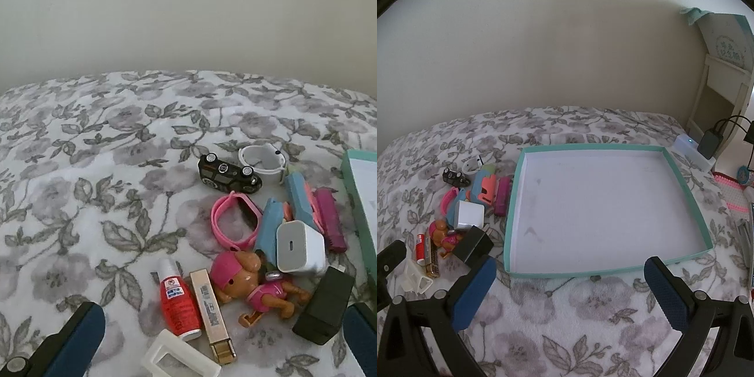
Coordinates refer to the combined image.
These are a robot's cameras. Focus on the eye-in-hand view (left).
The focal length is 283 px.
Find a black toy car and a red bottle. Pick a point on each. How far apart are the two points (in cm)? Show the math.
Black toy car: at (229, 175), depth: about 29.3 cm
Red bottle: at (176, 300), depth: about 21.7 cm
Offset across the image: about 11.9 cm
Depth offset = 29.3 - 21.7 = 7.6 cm
Straight-line distance = sqrt(offset across the image^2 + depth offset^2) = sqrt(11.9^2 + 7.6^2) = 14.1 cm
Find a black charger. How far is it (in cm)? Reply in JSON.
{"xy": [324, 306], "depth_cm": 19.1}
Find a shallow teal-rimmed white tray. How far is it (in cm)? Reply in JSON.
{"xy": [364, 230], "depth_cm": 25.5}
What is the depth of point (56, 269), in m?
0.249
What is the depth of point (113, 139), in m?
0.379
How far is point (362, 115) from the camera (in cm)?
42.7
